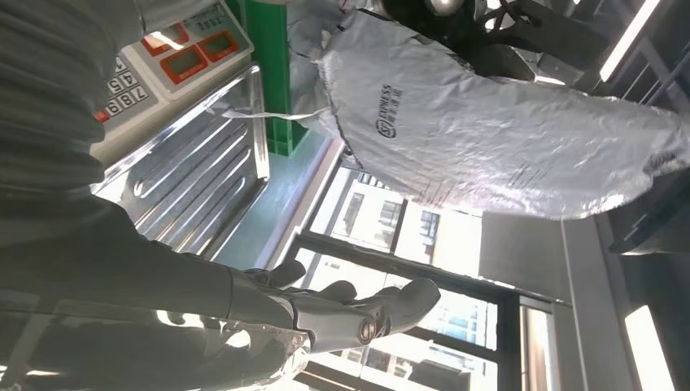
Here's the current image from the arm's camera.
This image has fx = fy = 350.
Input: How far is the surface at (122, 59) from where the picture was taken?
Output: 34.2 cm
